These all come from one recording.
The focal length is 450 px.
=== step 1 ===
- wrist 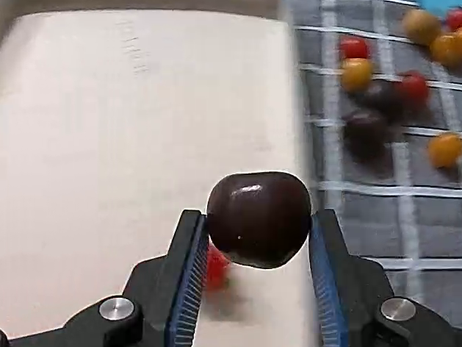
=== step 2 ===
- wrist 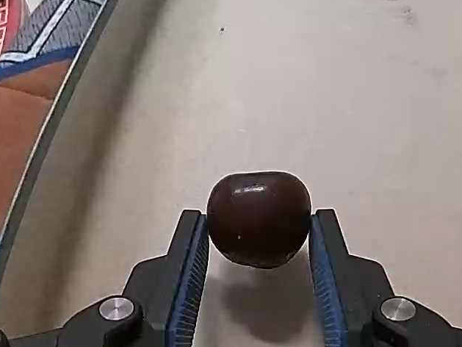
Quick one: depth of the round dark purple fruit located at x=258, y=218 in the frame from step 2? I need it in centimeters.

Measured from the camera, the round dark purple fruit located at x=258, y=218 in the frame from step 2 is 11.1cm away.

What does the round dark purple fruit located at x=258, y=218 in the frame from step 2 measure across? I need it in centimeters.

The real-world width of the round dark purple fruit located at x=258, y=218 in the frame from step 2 is close to 2.8cm.

